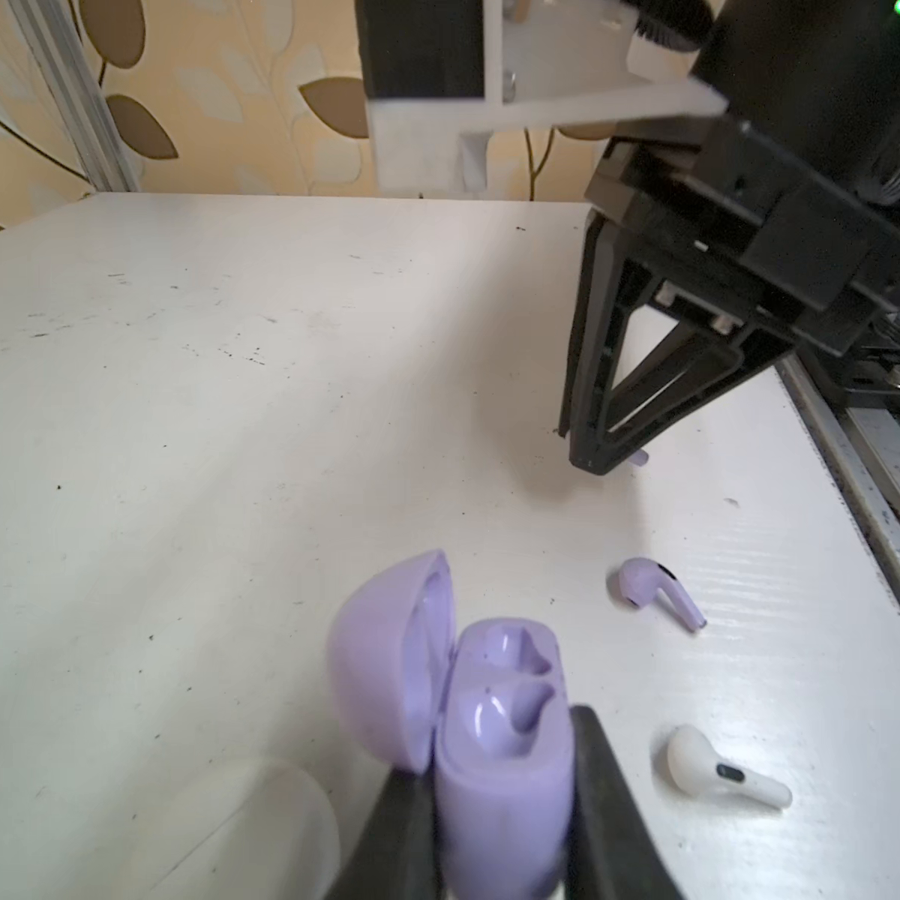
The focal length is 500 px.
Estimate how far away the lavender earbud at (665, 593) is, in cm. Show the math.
Actual size ≈ 3.0 cm
Opposite edges: (619, 570), (699, 610)
Size in pixels = √((699 − 619)² + (610 − 570)²) = 89 px
Depth = focal length × actual size / size in pixels = 500 × 3.0 / 89 = 16.9 cm
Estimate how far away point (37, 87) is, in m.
0.56
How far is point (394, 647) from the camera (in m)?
0.08
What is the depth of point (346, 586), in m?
0.19
